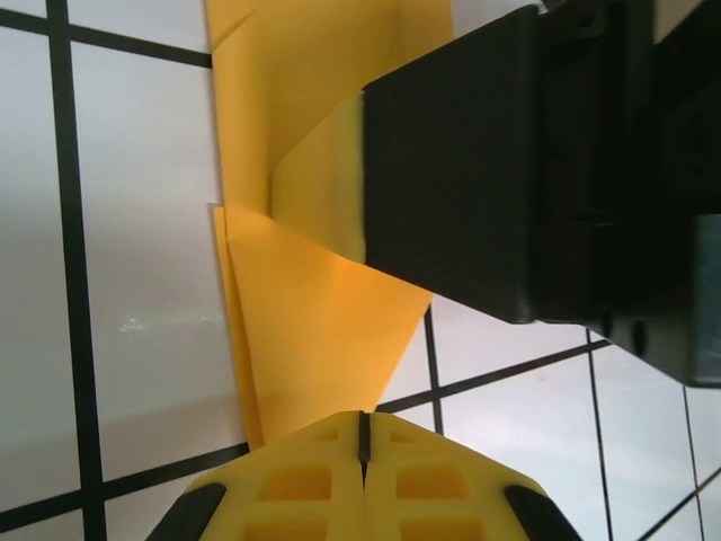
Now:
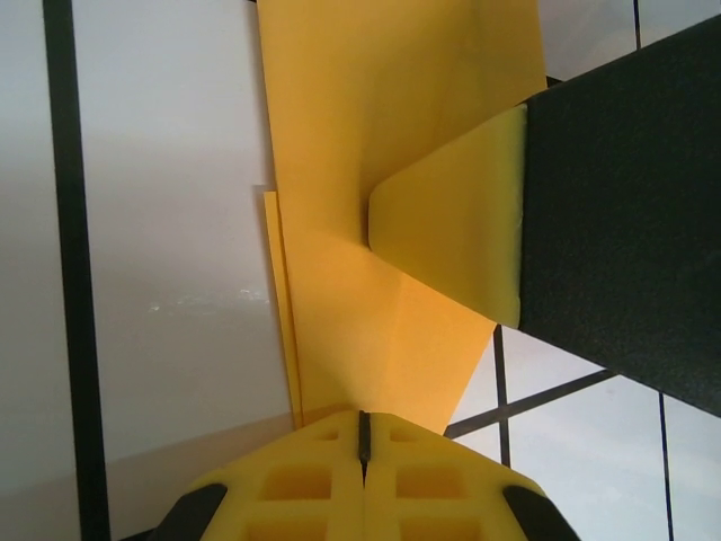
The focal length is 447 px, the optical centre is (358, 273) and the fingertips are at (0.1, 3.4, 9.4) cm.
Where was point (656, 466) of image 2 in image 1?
[591, 454]
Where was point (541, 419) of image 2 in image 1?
[473, 403]
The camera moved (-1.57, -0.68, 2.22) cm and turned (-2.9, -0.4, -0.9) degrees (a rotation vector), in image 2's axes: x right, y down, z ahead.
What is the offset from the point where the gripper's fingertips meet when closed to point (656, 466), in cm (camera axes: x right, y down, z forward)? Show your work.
Same point in image 1: (591, 454)
Lens distortion: small
With the camera's turn undone = (591, 454) rotated by (2.9, 0.4, 0.9) degrees = (588, 432)
Parallax in x = 588 − 656 = -68 px
Pixels from centre = 588 − 358 = 230 px
Depth = (focal length × move right − pixels from centre × move ahead) / parallax = (447 × (-1.57) − 230 × 2.22) / (-68) = (-701.79 − 510.6) / (-68) = -1212.39 / (-68) = 17.8 cm
Right of the camera ≈ 12.0 cm
Down from the camera ≈ 7.8 cm
From the fingertips = (right, down, depth) − fingertips = (12.0, 7.8, 17.8) − (0.1, 3.4, 9.4) = (11.9, 4.4, 8.4) cm
If I closed now, would that point be between the fingertips? no
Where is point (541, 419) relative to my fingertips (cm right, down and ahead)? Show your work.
Same point in image 1: (473, 403)
Lens distortion: small
With the camera's turn undone = (473, 403) rotated by (2.9, 0.4, 0.9) degrees = (473, 381)
Parallax in x = 473 − 541 = -68 px
Pixels from centre = 473 − 358 = 115 px
Depth = (focal length × move right − pixels from centre × move ahead) / parallax = (447 × (-1.57) − 115 × 2.22) / (-68) = (-701.79 − 255.3) / (-68) = -957.09 / (-68) = 14.1 cm
Right of the camera = (x − centre x) × depth / focal length = (541 − 358) × 14.1 / 447 = 5.8 cm
Down from the camera = (y − centre y) × depth / focal length = (419 − 273) × 14.1 / 447 = 4.6 cm
From the fingertips = (right, down, depth) − fingertips = (5.8, 4.6, 14.1) − (0.1, 3.4, 9.4) = (5.7, 1.2, 4.7) cm
If I closed now, would that point be between the fingertips? no
